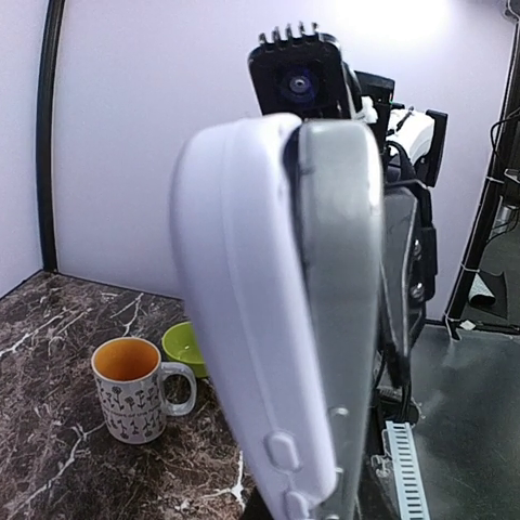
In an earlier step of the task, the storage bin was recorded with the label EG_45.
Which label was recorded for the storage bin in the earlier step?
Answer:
The label recorded for the storage bin was EG_45.
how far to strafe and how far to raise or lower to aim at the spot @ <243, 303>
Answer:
Left 0.011 meters, then up 0.062 meters.
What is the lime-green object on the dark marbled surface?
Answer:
It is a bowl.
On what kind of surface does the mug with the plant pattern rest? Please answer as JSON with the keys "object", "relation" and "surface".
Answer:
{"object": "mug", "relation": "on", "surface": "dark marbled surface with pale veins"}
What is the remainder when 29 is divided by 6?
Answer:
The remainder is five.
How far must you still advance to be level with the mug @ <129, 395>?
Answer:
Approx. 0.213 meters.
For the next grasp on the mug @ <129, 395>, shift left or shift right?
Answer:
Left.
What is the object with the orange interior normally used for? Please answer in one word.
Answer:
Drinking
